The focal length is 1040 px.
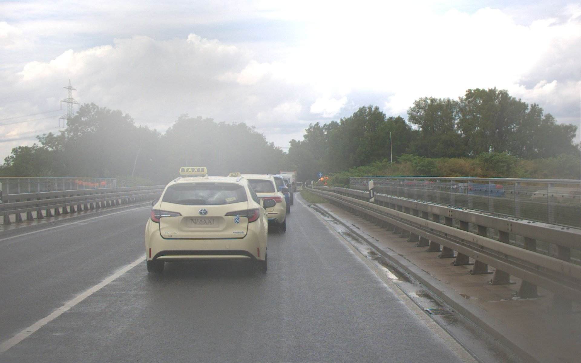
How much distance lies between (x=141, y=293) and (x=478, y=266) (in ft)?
17.2

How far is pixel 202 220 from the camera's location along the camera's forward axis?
46.4 ft

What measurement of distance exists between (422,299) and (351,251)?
7.09 meters

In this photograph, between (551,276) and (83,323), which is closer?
(551,276)

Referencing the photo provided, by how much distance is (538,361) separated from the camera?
315 inches

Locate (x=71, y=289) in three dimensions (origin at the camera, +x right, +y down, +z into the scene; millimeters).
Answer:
(-2758, 1415, 13186)

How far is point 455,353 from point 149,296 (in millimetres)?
4763

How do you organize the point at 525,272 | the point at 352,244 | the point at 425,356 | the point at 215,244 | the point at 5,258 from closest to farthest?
1. the point at 425,356
2. the point at 525,272
3. the point at 215,244
4. the point at 5,258
5. the point at 352,244

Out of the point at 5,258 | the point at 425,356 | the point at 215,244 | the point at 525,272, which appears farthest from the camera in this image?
the point at 5,258

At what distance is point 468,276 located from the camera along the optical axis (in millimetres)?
14041

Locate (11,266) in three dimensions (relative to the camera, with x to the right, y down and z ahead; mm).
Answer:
(-4300, 1365, 16121)

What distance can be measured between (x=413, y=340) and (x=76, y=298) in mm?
4718

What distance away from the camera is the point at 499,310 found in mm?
10731

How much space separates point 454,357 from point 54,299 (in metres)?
5.75

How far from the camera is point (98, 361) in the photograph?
8.29 metres

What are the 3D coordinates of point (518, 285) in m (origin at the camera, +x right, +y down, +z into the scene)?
(2.81, 1.30, 12.65)

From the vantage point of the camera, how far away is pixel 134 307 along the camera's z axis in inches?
457

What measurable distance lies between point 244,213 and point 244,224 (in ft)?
0.51

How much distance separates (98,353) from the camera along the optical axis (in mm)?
8549

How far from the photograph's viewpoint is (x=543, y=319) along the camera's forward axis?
9927 mm

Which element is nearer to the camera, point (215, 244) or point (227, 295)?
point (227, 295)

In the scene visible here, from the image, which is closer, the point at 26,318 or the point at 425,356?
the point at 425,356

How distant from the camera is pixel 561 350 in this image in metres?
8.40
